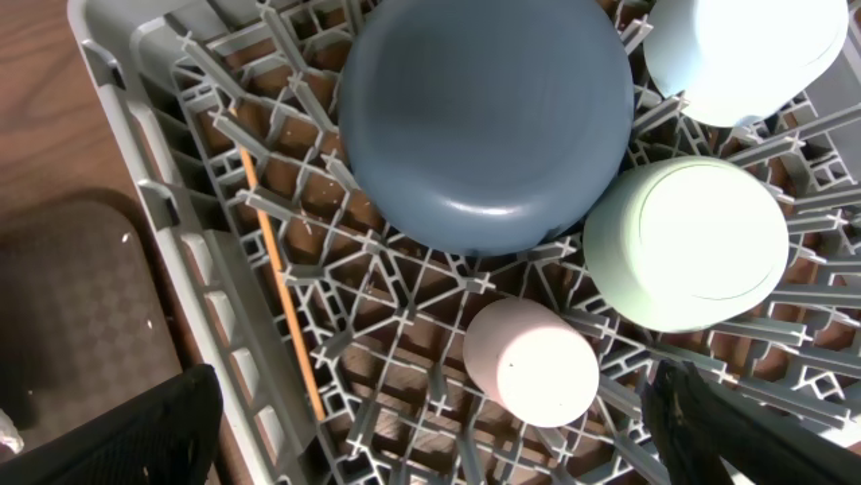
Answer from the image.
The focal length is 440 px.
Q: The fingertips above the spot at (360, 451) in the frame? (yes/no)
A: yes
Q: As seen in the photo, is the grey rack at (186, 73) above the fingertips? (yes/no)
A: yes
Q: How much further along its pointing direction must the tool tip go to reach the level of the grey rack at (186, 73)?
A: 11.6in
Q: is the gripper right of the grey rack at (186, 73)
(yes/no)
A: yes
